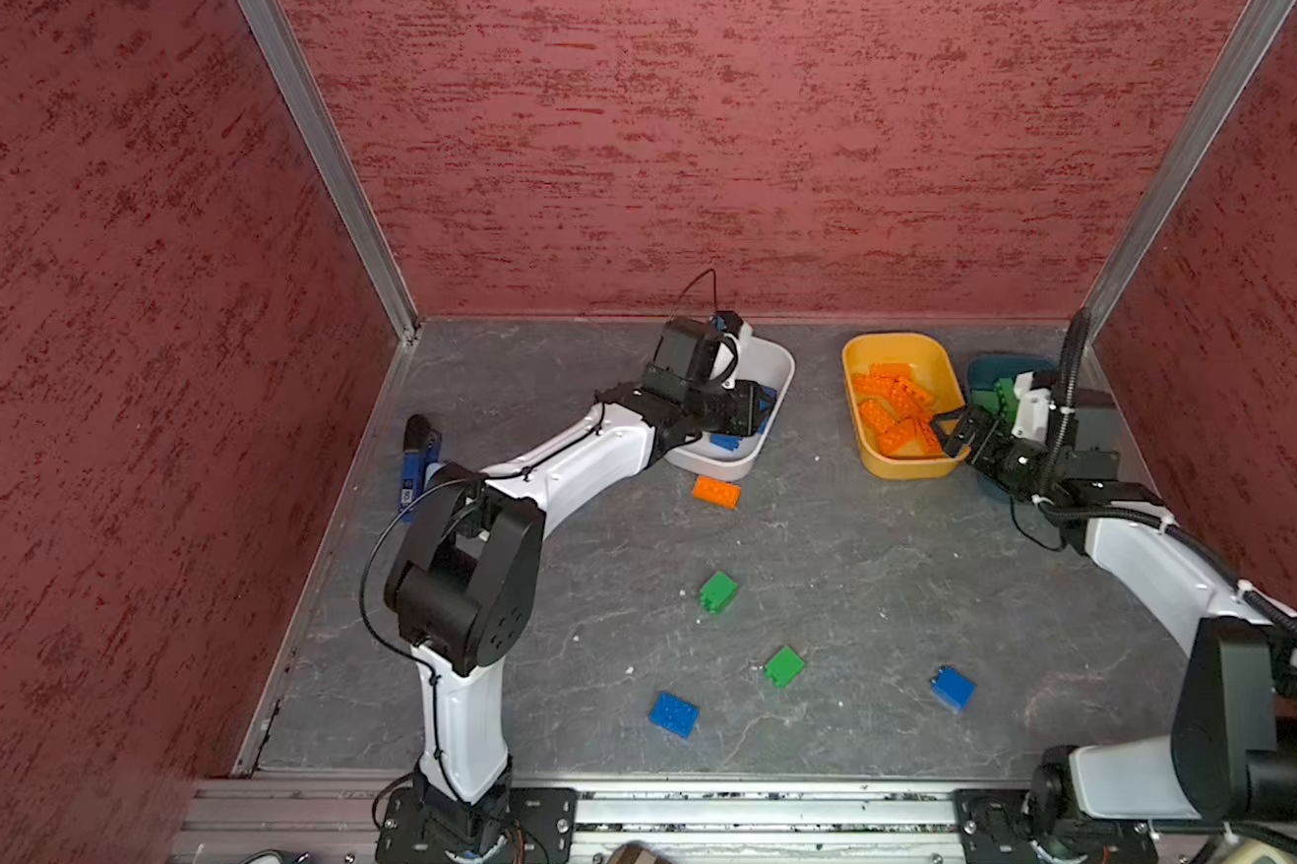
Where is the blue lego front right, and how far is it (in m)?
(953, 686), 0.856 m
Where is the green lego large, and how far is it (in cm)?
(717, 589), 90.4 cm
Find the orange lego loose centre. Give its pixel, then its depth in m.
(899, 391), 1.120 m
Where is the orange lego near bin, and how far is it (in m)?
(901, 373), 1.152 m
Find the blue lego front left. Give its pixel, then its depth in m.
(675, 713), 0.813 m
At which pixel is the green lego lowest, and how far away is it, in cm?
(786, 665), 85.9 cm
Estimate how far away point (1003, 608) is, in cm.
91.8
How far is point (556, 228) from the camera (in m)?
1.120
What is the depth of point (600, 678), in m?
0.857
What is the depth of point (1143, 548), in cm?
57.3
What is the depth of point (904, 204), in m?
1.083
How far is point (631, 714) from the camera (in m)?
0.831
